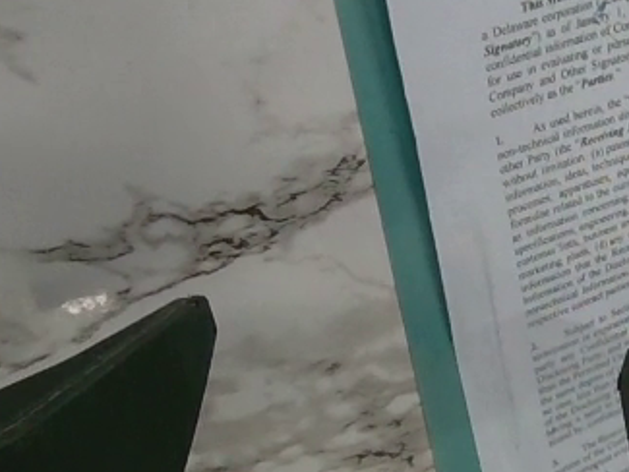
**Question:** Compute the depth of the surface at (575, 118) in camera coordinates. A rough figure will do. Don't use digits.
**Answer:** nine inches

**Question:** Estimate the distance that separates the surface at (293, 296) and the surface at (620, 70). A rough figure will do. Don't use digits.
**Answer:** five inches

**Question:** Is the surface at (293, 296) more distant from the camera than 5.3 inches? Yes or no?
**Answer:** yes

